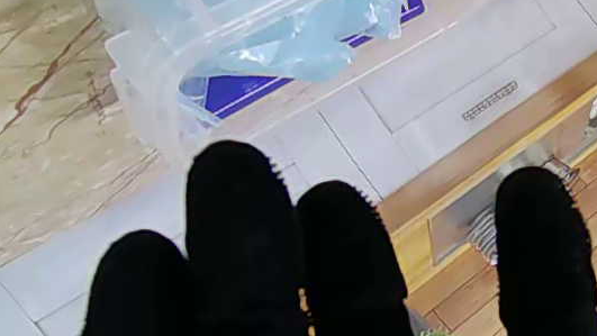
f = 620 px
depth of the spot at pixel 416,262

23.0 inches

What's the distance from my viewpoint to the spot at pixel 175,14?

8.8 inches

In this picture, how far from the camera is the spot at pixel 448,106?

25.8 inches

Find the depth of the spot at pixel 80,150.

16.2 inches

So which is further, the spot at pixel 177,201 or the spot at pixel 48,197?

the spot at pixel 177,201

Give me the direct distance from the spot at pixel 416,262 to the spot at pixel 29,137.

13.9 inches

